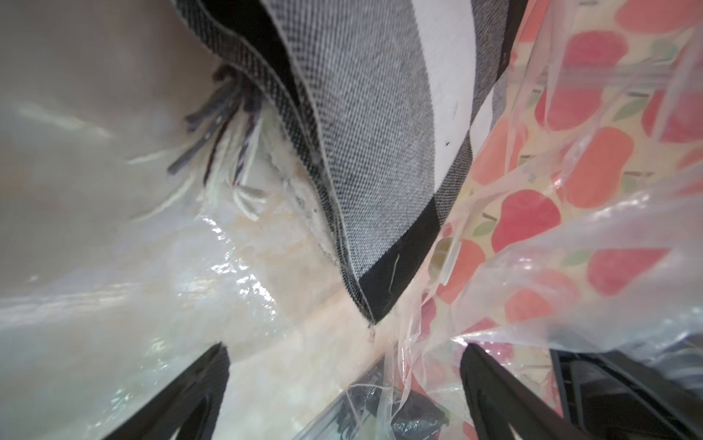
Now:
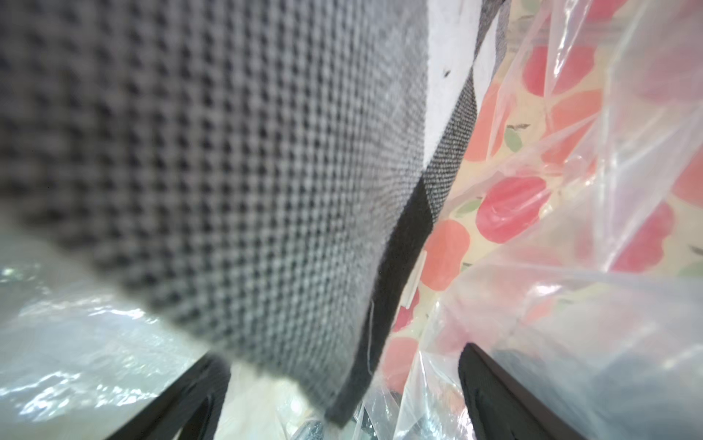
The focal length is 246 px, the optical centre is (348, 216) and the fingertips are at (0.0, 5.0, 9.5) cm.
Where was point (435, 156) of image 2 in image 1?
[442, 185]
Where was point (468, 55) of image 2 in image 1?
[464, 126]
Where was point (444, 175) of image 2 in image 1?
[447, 196]
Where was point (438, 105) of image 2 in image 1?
[442, 159]
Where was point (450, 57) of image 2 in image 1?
[447, 136]
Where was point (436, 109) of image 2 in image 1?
[441, 161]
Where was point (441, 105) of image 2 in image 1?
[445, 159]
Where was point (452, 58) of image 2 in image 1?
[451, 134]
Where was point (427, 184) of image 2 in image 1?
[436, 201]
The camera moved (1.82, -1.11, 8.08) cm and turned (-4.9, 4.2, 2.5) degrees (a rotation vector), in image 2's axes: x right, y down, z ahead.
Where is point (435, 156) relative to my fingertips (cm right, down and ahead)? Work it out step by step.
Match in image 1: (442, 185)
Lens distortion: small, but non-square pixels can throw off triangulation
Depth ≈ 9.8 cm
Right of the camera ≈ 3.5 cm
Down from the camera ≈ -2.2 cm
From the fingertips = (right, down, depth) − fingertips = (3.5, -2.2, 9.8) − (0.0, 5.0, 9.5) = (3.5, -7.2, 0.3) cm
Between the fingers? no
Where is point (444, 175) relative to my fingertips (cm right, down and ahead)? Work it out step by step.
Match in image 1: (447, 196)
Lens distortion: small, but non-square pixels can throw off triangulation
Depth ≈ 11.1 cm
Right of the camera = (x − centre x) × depth ÷ focal length = (444 − 348) × 11.1 ÷ 246 = 4.3 cm
Down from the camera = (y − centre y) × depth ÷ focal length = (175 − 216) × 11.1 ÷ 246 = -1.8 cm
From the fingertips = (right, down, depth) − fingertips = (4.3, -1.8, 11.1) − (0.0, 5.0, 9.5) = (4.3, -6.8, 1.6) cm
Between the fingers? no
